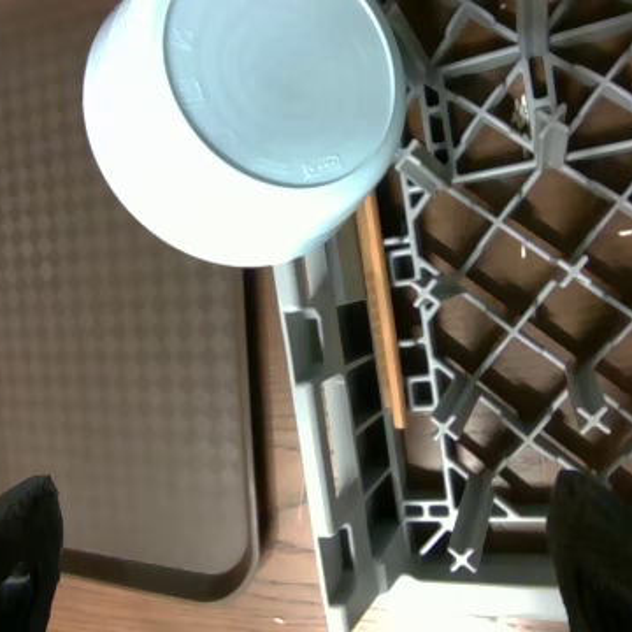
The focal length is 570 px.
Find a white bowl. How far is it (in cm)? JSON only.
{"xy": [246, 88], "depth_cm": 17.8}
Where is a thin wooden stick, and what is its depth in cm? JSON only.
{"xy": [378, 288], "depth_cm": 29.3}
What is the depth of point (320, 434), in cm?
23.7
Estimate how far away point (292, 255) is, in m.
0.222
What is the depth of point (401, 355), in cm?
30.8
